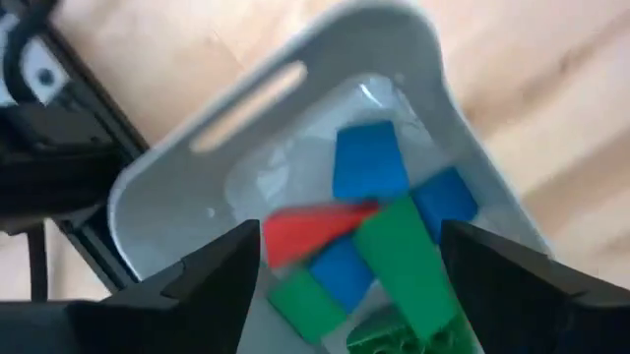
Sideways move to line up with the green block at <309, 309>, please. [cm]
left by 1.5 centimeters
How much more must the gripper move forward for its fingers to be level with the red block at <300, 229> (cm)?
about 5.4 centimeters
Check whether the red block at <300, 229> lies right of the TCP.
no
How much does the wrist need to advance for the fingertips to be even with the green block at <309, 309> (cm)?
about 4.5 centimeters
From what the wrist cam shows, up or down to be dead-on the green block at <309, 309>?
down
